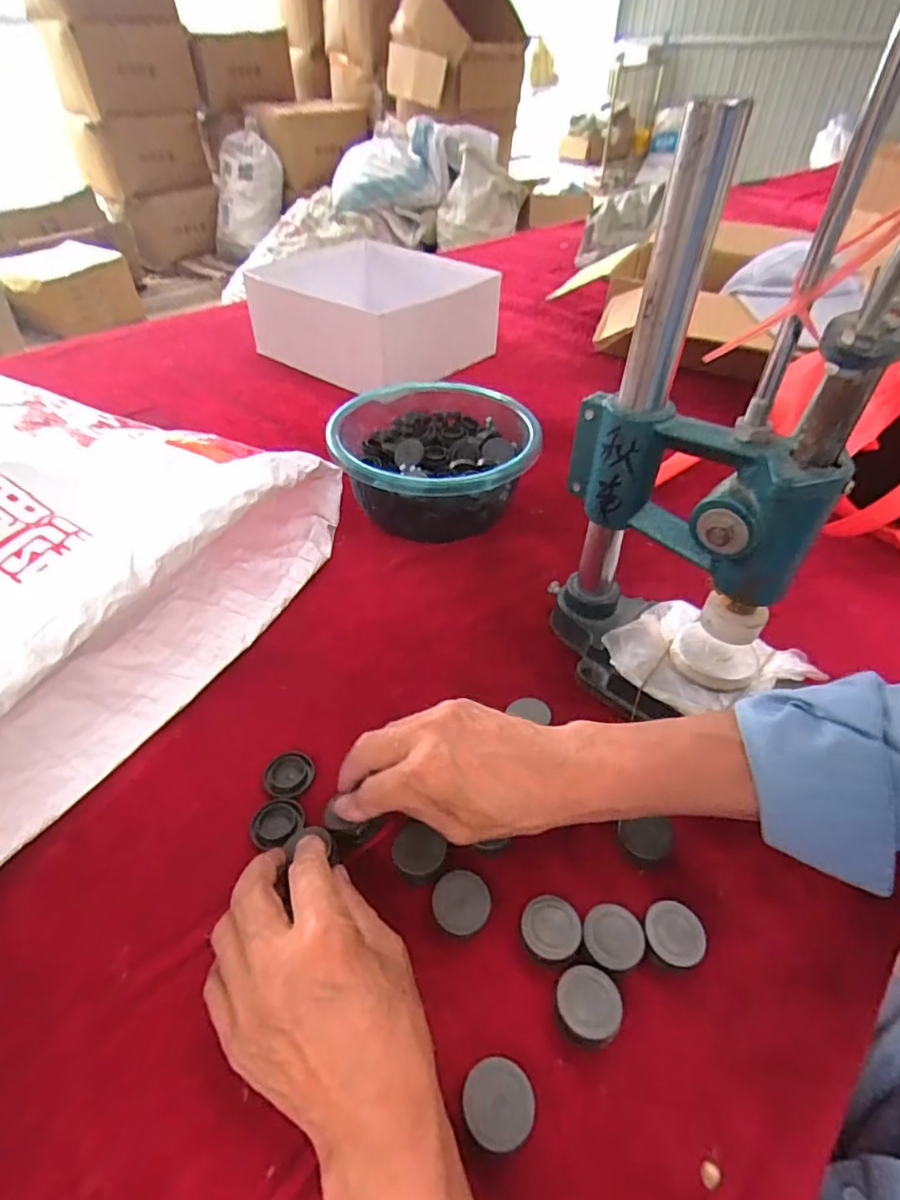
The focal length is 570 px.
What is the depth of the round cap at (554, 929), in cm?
32.1
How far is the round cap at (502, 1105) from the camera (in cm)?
26.8
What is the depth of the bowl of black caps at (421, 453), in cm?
61.1
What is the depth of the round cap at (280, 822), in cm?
36.6
